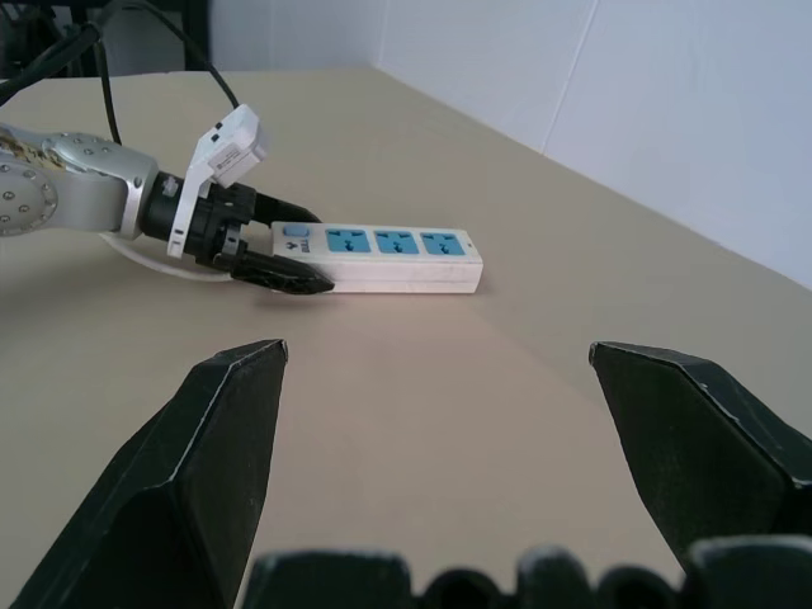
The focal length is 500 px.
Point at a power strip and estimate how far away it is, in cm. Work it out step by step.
Location: (368, 259)
Edge pixels: (286, 256), (482, 263)
Span in pixels = √((482 - 286)² + (263 - 256)²) = 196 px
Physical span ≈ 16.3 cm
Distance from the camera = focal length · physical span / span in pixels = 500 · 16.3 / 196 = 41.6 cm
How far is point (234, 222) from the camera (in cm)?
34.9
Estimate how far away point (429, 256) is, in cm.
41.6
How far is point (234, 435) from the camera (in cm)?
7.3
